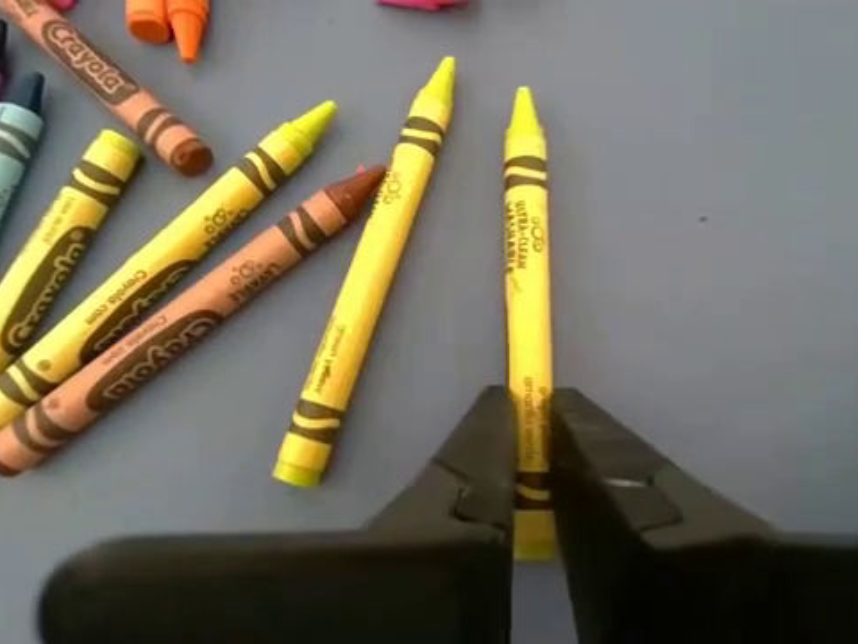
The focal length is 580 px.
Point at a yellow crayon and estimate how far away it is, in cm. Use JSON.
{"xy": [306, 449], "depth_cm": 10.4}
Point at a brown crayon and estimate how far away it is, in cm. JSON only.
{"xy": [99, 387], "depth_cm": 10.7}
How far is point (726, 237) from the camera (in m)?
0.117
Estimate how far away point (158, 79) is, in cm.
12.9
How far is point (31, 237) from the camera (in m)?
0.116
